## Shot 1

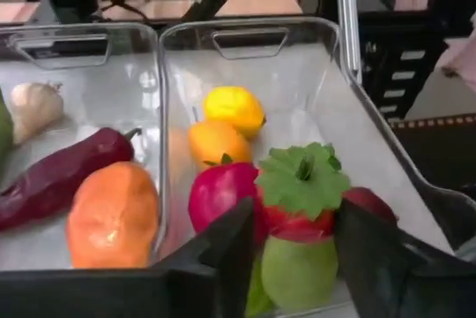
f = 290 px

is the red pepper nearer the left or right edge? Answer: left
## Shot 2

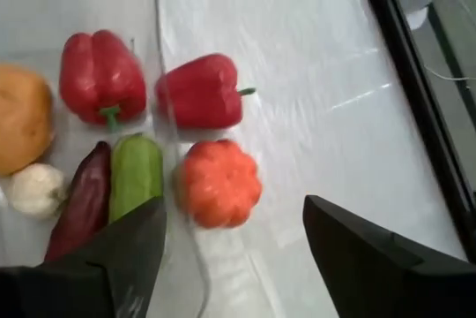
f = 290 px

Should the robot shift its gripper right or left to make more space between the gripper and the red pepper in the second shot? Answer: right
